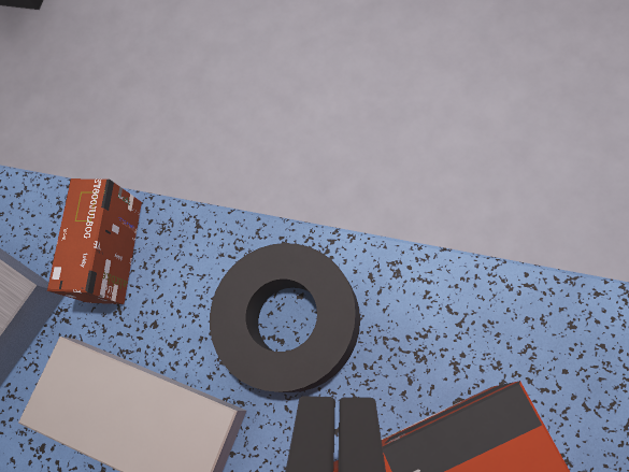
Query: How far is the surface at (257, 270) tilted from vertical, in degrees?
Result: 90°
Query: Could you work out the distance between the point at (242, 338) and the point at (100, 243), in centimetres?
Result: 8 cm
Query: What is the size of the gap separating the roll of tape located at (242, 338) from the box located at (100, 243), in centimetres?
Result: 5 cm
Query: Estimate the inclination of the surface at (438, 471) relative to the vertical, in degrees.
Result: 90°
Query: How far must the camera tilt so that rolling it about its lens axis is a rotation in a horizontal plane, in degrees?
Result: 21°
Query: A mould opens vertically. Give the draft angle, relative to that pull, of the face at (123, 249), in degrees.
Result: 0°
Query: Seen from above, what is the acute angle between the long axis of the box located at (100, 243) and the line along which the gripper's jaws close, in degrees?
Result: 87°
